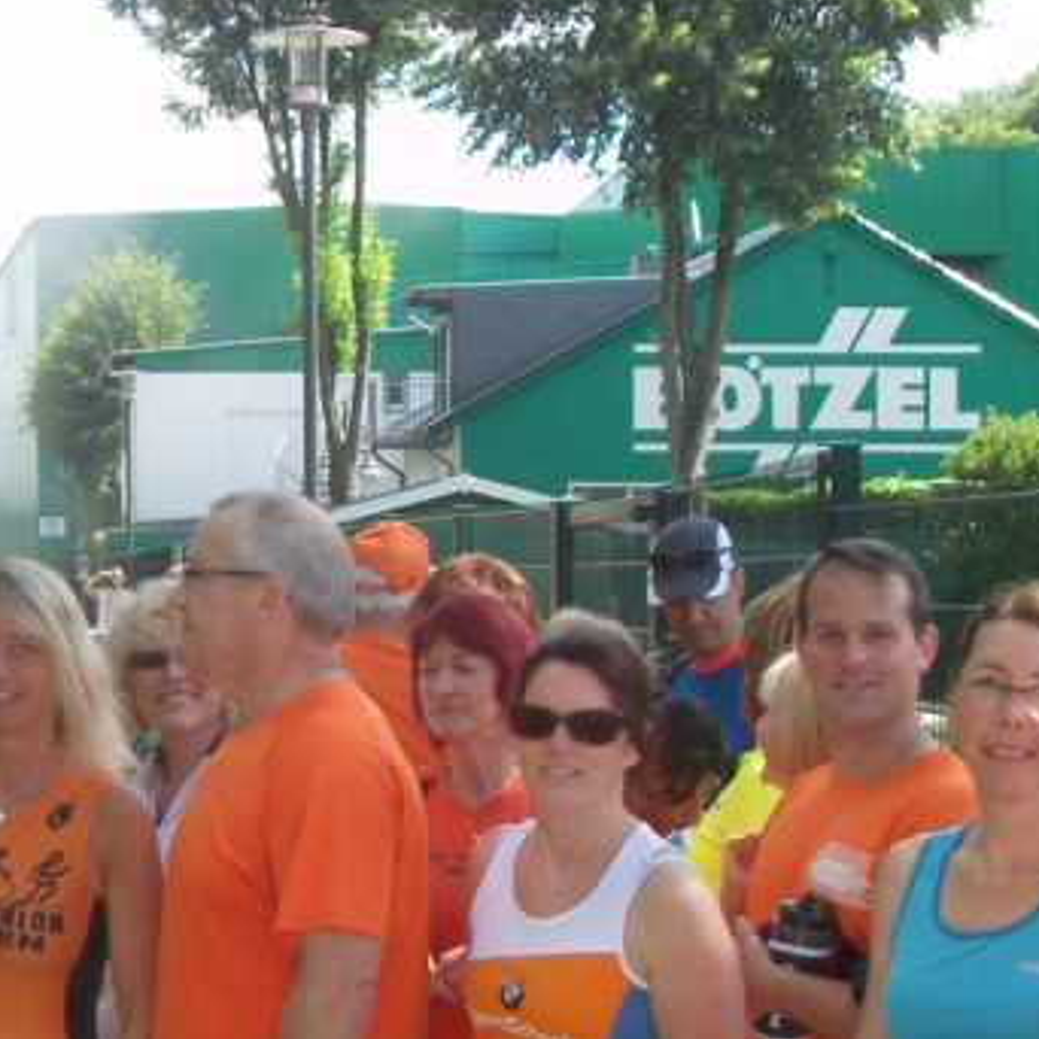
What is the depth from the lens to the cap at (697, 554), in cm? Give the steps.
Edge pixels: (692, 513), (692, 600)
True size across the view ≈ 18.5 cm
Size in pixels = 600 - 513 = 87 px
Focal length ≈ 3320 px
Depth = focal length · true size / size in pixels = 3320 · 18.5 / 87 = 706.0 cm
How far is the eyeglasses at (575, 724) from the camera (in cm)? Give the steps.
Edge pixels: (510, 720), (626, 728)
True size across the view ≈ 15.1 cm
Size in pixels = √((626 - 510)² + (728 - 720)²) = 116 px
Depth = focal length · true size / size in pixels = 3320 · 15.1 / 116 = 432.2 cm
